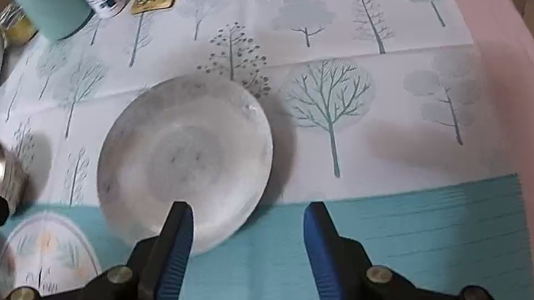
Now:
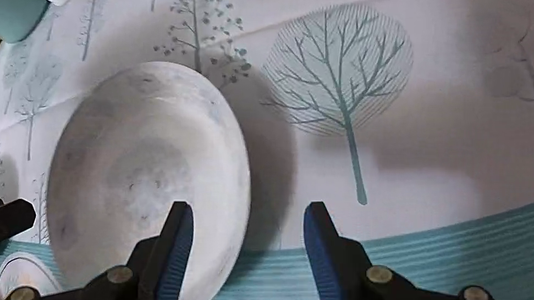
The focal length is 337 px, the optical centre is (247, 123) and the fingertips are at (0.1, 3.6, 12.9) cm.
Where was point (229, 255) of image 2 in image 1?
[246, 209]
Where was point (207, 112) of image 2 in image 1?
[242, 113]
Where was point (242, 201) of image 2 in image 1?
[262, 173]
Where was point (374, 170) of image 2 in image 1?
[346, 157]
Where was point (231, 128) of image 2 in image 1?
[260, 124]
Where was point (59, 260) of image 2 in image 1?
[103, 210]
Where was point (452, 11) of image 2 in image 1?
[405, 68]
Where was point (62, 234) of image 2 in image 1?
[107, 191]
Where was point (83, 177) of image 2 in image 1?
[130, 150]
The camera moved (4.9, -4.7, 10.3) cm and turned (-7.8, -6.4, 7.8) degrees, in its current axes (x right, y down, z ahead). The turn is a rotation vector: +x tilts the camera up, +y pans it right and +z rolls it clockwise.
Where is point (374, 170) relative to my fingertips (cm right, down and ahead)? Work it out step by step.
Same point in image 1: (346, 157)
Lens distortion: small
Without the rotation = (346, 157) rotated by (7.8, 6.4, -7.8) degrees = (389, 95)
Disparity in y = 95 − 170 = -75 px
Pixels from centre = 95 − 123 = -28 px
Depth = (focal length × move down − pixels from centre × move ahead) ÷ disparity = (337 × (-4.7) − (-28) × 10.3) ÷ (-75) = (-1583.9 − (-288.4)) ÷ (-75) = -1295.5 ÷ (-75) = 17.3 cm
Right of the camera ≈ 6.9 cm
Down from the camera ≈ 2.5 cm
Offset = (right, down, depth) − fingertips = (6.9, 2.5, 17.3) − (0.1, 3.6, 12.9) = (6.8, -1.1, 4.4) cm
Between the fingers? no
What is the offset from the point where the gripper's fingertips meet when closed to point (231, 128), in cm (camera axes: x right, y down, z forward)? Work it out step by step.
Same point in image 1: (260, 124)
Lens distortion: small
Without the rotation = (260, 124) rotated by (7.8, 6.4, -7.8) degrees = (295, 73)
Disparity in x = 295 − 231 = 64 px
Pixels from centre = 295 − 247 = 48 px
Depth = (focal length × move right − pixels from centre × move ahead) ÷ disparity = (337 × 4.9 − 48 × 10.3) ÷ 64 = (1651.3 − 494.4) ÷ 64 = 1156.9 ÷ 64 = 18.1 cm
Right of the camera = (x − centre x) × depth ÷ focal length = (231 − 247) × 18.1 ÷ 337 = -0.9 cm
Down from the camera = (y − centre y) × depth ÷ focal length = (128 − 123) × 18.1 ÷ 337 = 0.3 cm
Offset = (right, down, depth) − fingertips = (-0.9, 0.3, 18.1) − (0.1, 3.6, 12.9) = (-1.0, -3.3, 5.2) cm
Between the fingers? no
